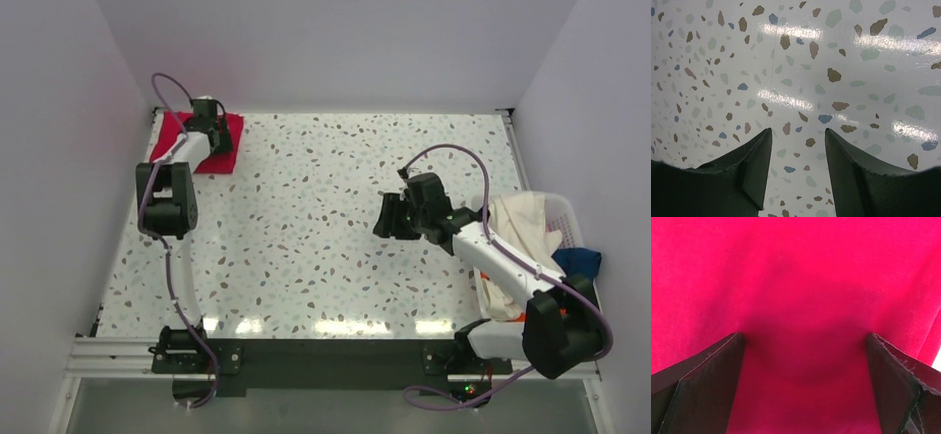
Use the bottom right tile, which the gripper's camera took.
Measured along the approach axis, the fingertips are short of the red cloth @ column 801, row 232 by 3.7 centimeters.
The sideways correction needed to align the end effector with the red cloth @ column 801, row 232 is 0.1 centimeters left.
